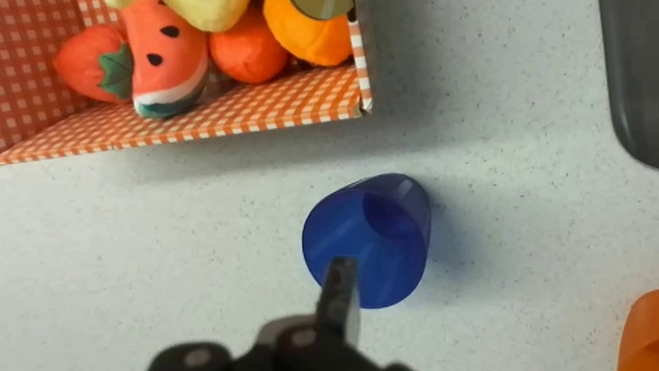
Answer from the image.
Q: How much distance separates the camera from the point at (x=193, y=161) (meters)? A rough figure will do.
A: 0.48 m
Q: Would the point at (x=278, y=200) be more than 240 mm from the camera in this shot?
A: yes
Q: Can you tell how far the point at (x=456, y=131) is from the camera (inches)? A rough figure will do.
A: 16 in
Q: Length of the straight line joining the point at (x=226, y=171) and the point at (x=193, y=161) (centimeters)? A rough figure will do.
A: 3 cm
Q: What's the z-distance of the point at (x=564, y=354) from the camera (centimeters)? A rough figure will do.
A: 42 cm
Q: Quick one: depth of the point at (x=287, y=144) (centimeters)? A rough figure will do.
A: 45 cm
